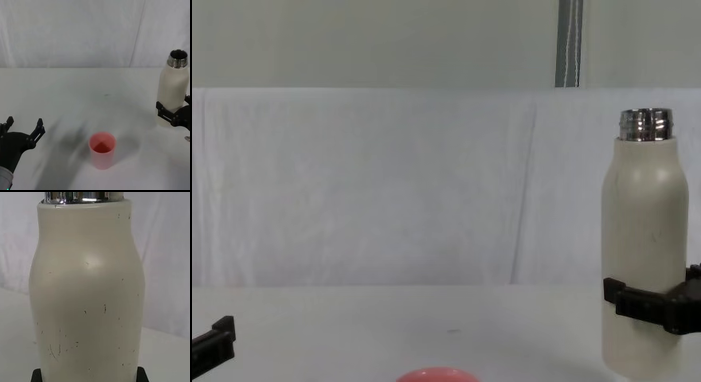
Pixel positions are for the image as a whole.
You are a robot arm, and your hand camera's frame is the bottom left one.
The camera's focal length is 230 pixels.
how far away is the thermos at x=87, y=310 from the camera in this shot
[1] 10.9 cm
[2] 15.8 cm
1
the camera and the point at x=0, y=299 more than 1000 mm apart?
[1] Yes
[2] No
2
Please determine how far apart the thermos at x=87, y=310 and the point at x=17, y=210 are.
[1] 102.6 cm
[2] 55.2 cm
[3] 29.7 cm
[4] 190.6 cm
2
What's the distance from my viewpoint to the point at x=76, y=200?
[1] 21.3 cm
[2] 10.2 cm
2
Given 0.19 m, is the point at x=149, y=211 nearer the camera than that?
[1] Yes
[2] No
2
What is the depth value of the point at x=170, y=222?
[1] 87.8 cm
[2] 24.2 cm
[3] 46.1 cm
3
